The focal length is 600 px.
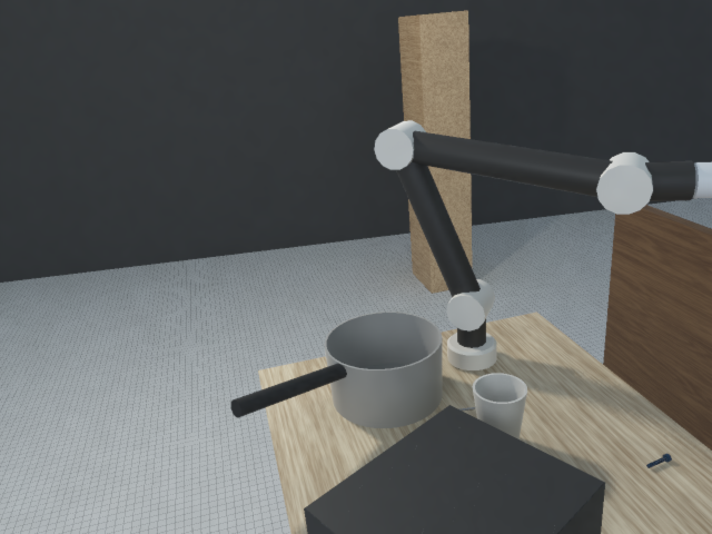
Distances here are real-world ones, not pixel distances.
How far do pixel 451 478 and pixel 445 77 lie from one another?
2383mm

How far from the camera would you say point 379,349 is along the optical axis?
0.963m

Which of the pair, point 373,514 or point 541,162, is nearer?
point 373,514

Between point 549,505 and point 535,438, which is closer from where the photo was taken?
point 549,505

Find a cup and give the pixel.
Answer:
(501, 393)

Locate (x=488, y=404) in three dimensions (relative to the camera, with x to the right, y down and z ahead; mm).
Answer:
(160, 166, 721)

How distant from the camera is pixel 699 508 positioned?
650 millimetres

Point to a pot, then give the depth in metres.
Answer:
[371, 388], 0.801 metres

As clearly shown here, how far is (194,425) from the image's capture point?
222.8 centimetres

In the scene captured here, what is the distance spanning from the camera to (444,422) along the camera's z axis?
2.273 feet

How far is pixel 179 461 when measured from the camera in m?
2.048

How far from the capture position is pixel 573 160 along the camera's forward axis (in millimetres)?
734

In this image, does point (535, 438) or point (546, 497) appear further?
point (535, 438)

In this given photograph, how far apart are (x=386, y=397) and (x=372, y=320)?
0.548ft

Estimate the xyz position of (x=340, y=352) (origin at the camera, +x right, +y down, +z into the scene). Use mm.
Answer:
(-23, 132, 926)

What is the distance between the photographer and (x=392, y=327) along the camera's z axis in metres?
0.947

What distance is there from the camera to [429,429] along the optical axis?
26.85 inches

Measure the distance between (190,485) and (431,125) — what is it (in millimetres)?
1830

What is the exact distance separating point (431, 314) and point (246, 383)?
3.118ft
